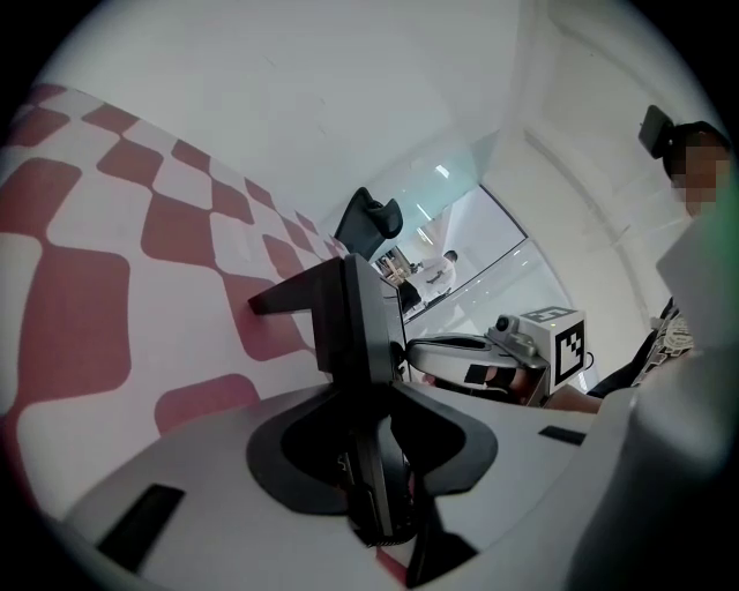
Question: Out of point 217,294 and point 416,319, which one is the farther away? Use a full sentence.
Answer: Looking at point 217,294 and point 416,319, the one further back is point 416,319.

Question: Which sits closer to the camera, point 530,253 or point 239,371, in this frame? Use a full sentence.
Answer: From the camera's viewpoint, the closer of point 530,253 and point 239,371 is point 239,371.

Question: How far does point 217,294 sit from point 416,319? Use a full sentence.
Answer: Measured in 3D, the distance from point 416,319 to point 217,294 is 2039 millimetres.

Question: how far between point 530,253 and point 412,146
Use a full sentence.
Answer: The estimated distance from point 412,146 to point 530,253 is 1809 millimetres.

Question: Estimate the distance between the camera and point 497,230. Use a full sentence.
Answer: From the lens, point 497,230 is about 2061 millimetres away.

Question: How far would I have to move to get from point 497,230 to point 239,371 in a straight line? Use a full sentence.
Answer: The direct distance between point 497,230 and point 239,371 works out to 2902 millimetres.

Question: Checking: how far is point 412,146 from my camera right now? Use a full sentence.
Answer: Point 412,146 has a depth from the camera of 970 millimetres.

Question: Quick one: depth of point 351,289? Use a full sentence.
Answer: The camera depth at point 351,289 is 100 millimetres.

